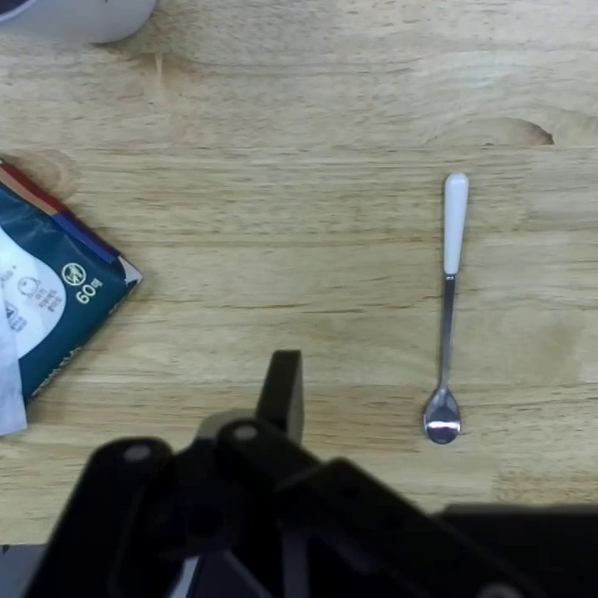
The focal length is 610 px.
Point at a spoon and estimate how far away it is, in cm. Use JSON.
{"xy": [448, 307], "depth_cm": 38.1}
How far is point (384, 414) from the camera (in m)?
0.408
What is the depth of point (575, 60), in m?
0.342
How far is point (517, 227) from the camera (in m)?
0.370
